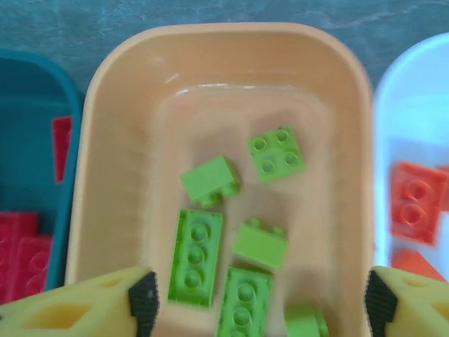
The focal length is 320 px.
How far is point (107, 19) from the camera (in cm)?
26.6
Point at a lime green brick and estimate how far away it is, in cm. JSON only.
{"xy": [275, 151], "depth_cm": 21.3}
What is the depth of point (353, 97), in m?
0.18
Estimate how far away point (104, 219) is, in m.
0.20
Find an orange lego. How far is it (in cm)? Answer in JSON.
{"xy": [418, 188], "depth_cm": 20.2}
